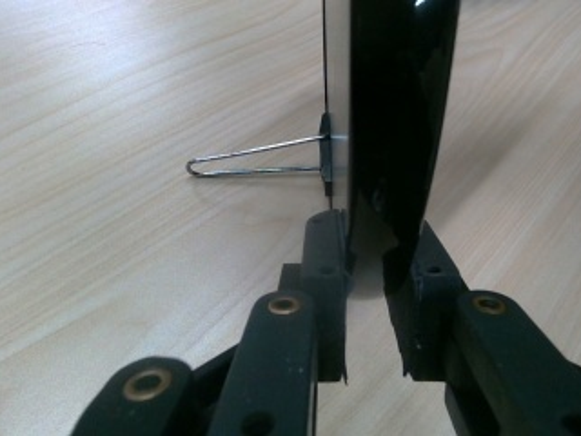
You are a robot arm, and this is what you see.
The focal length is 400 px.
point 251,186 distance from lens	8 inches
farthest of point 184,37 and point 262,255	Point 184,37
nearest to cam (point 315,344|point 173,257)	Point 315,344
estimated depth of point 62,68	9 inches
depth reading for point 480,42	12 inches
dist point 62,68 to point 251,186	5 inches
